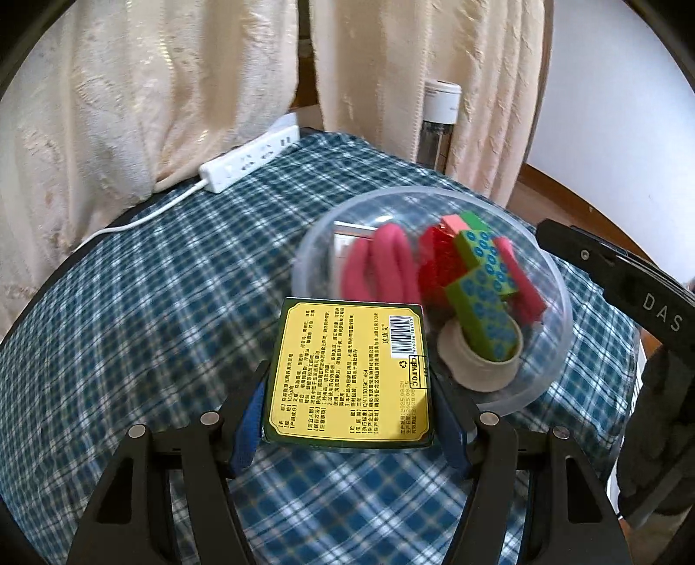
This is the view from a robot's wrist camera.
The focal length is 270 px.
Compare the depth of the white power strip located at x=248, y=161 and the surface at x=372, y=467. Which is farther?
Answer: The white power strip located at x=248, y=161.
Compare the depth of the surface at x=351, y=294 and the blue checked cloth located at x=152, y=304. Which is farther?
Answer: The blue checked cloth located at x=152, y=304.
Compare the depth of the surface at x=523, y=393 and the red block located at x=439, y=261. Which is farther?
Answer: The red block located at x=439, y=261.
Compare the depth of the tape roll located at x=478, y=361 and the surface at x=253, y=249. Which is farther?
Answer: The surface at x=253, y=249.
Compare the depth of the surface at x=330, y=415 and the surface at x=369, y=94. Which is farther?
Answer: The surface at x=369, y=94.
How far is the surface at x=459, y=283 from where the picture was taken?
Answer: 15.0 centimetres.
